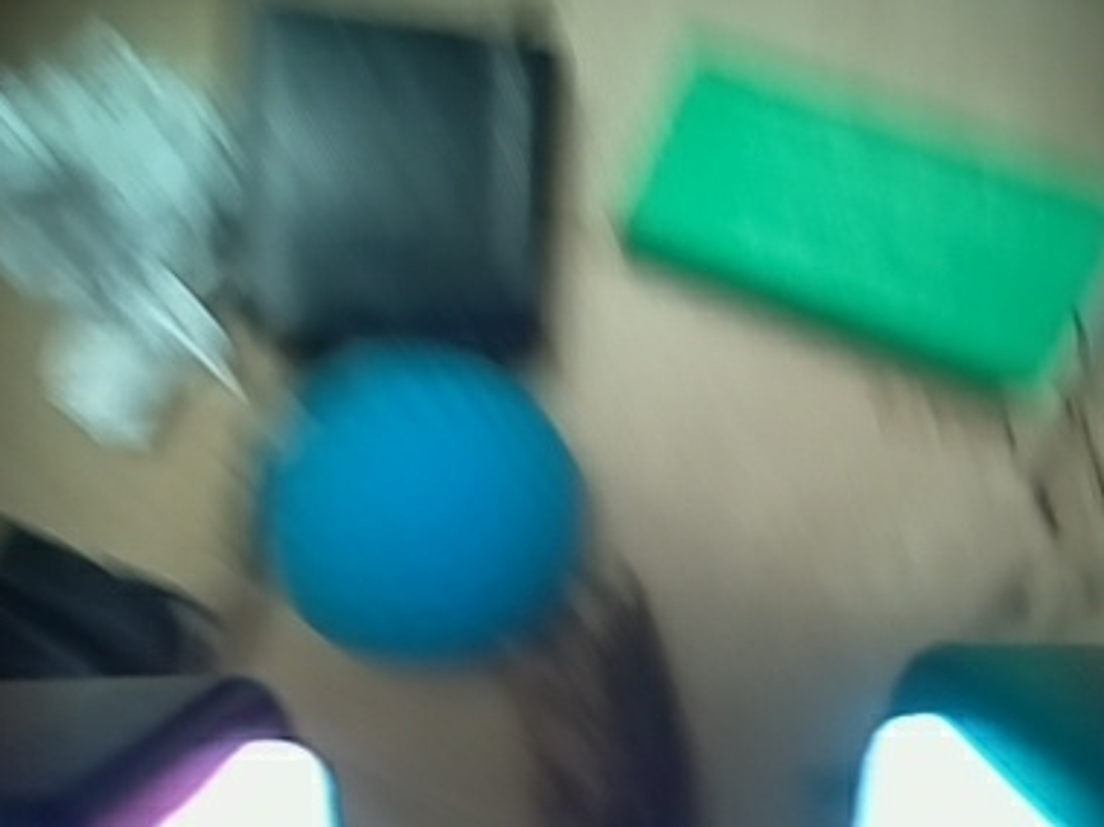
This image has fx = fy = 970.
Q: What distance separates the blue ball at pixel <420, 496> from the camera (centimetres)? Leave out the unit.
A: 11.0
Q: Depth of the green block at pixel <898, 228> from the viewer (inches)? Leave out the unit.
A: 4.8
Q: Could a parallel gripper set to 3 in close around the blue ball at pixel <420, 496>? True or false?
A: true
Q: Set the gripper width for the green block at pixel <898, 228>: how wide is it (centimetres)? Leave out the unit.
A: 2.9
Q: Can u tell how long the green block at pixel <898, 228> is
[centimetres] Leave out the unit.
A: 5.9
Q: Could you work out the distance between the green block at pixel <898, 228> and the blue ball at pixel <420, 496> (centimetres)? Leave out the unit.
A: 6.9
